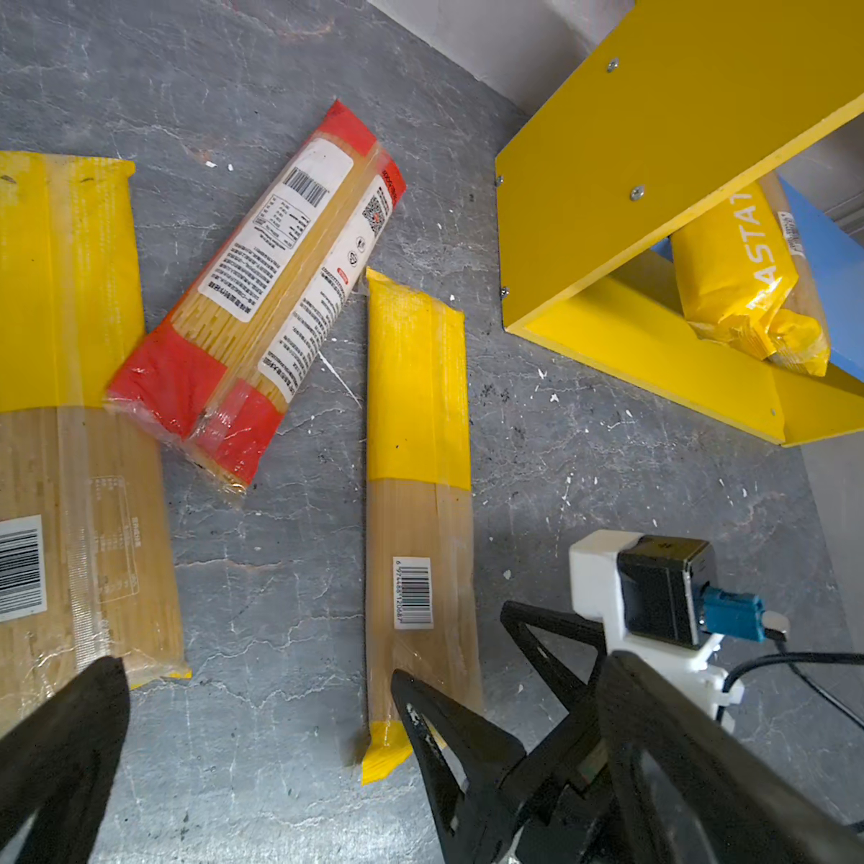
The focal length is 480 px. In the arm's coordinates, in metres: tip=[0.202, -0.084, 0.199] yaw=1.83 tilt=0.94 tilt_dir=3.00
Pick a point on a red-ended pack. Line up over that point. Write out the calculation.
Red-ended pack: pixel (206, 382)
Going straight down, the gripper lands at: (190, 644)
Gap right in the image ≈ -0.011 m, after correcting for the viewing angle (in raw pixels, the point is right of the landing spot)
Gap up in the image ≈ 0.126 m
Image right, in the arm's axes = (cos(yaw), sin(yaw)) = (cos(1.83), sin(1.83)) = (-0.256, 0.967)
Image up, in the arm's axes = (-sin(yaw), cos(yaw)) = (-0.967, -0.256)
Move = gap right × image right + gap up × image up = -0.011 × (-0.256, 0.967) + 0.126 × (-0.967, -0.256) = (-0.119, -0.043) m
New position = tip + move = (0.202, -0.084) + (-0.119, -0.043) = (0.083, -0.127) m
Length of the move = √((-0.119)² + (-0.043)²) = 0.127 m
Already lined up (within 0.02 m)? 0.127 ≥ 0.02, so no
